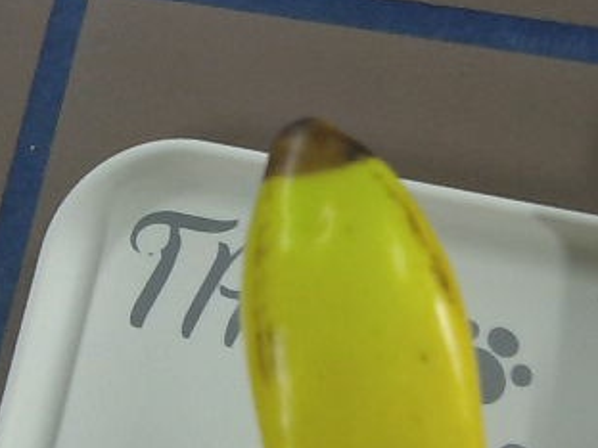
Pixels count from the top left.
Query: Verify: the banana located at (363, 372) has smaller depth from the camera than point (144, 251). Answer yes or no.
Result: Yes
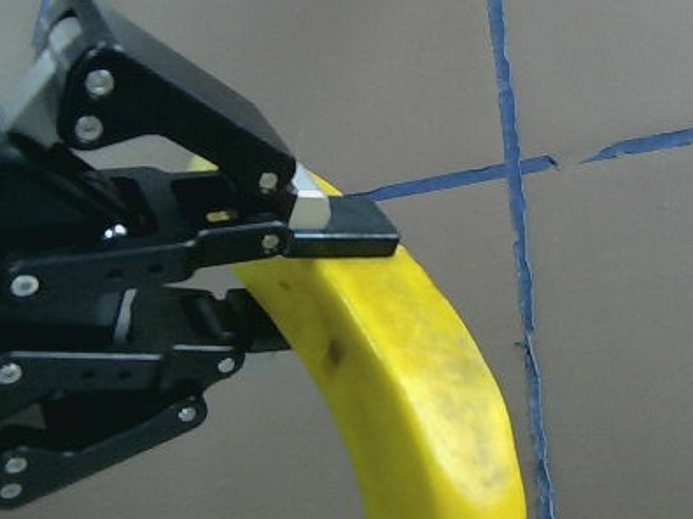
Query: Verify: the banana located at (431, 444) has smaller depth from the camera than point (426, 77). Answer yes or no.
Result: Yes
